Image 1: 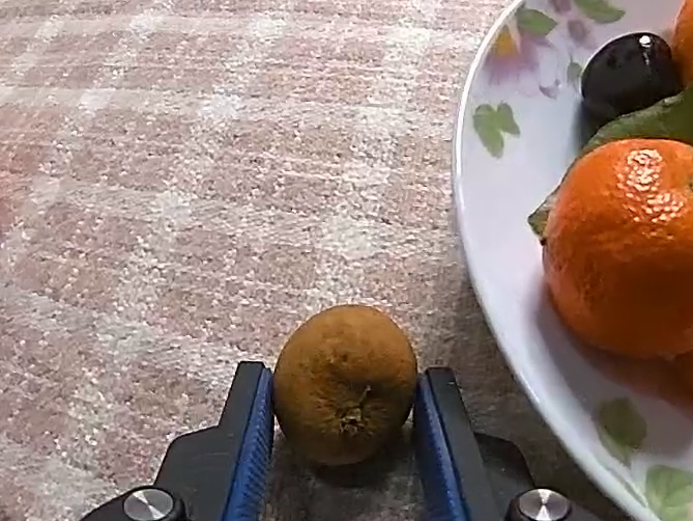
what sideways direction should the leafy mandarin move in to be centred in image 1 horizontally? Left.
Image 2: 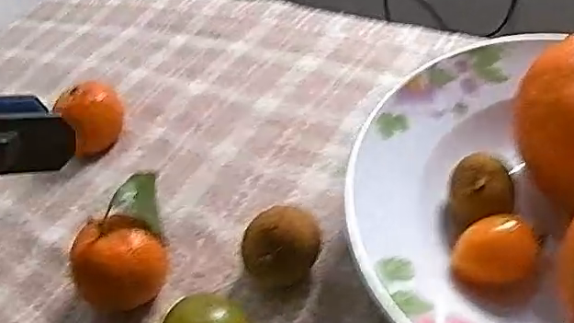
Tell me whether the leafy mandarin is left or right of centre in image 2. Left.
